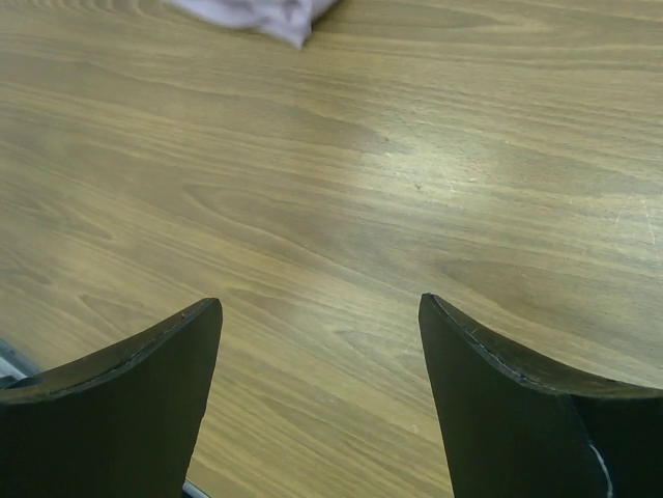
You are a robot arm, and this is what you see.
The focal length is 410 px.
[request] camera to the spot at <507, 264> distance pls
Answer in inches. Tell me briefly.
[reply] The camera sees the spot at <507, 264> at a depth of 9.2 in.
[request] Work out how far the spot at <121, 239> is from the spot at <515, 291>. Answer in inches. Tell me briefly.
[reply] The spot at <121, 239> and the spot at <515, 291> are 13.2 in apart.
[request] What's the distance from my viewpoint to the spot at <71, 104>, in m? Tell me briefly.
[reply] Relative to the camera, the spot at <71, 104> sits at a depth of 0.403 m.
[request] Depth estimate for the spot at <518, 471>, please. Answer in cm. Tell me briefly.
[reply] From the viewpoint of this photo, the spot at <518, 471> is 7.2 cm away.
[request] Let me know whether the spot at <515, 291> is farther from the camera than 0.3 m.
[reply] no
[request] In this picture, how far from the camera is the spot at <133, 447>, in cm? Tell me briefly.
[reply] From the lens, the spot at <133, 447> is about 8.5 cm away.
